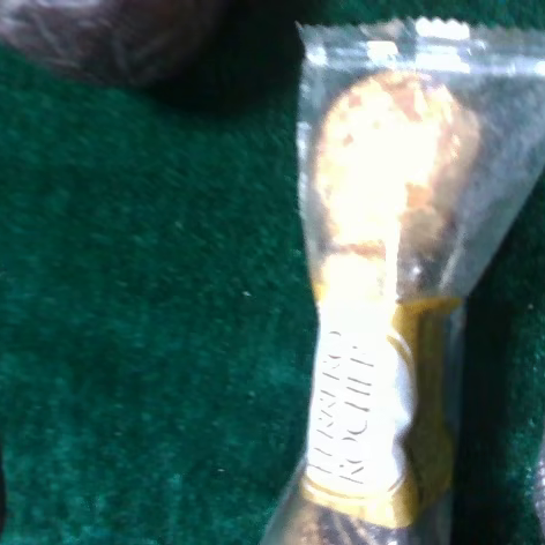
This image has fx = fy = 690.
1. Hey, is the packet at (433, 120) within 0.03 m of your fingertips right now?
no
